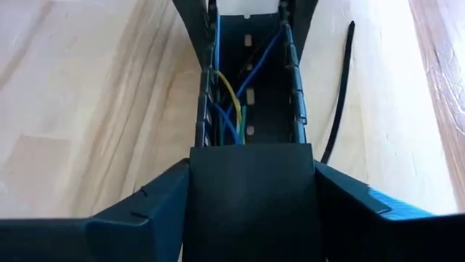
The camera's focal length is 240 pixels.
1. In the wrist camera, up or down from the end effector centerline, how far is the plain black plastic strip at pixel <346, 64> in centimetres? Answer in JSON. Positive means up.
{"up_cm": 4.2}
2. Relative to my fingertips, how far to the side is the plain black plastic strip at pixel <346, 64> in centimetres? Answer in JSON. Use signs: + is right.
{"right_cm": 6.6}
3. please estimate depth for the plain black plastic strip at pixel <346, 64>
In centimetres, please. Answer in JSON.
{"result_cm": 15.8}
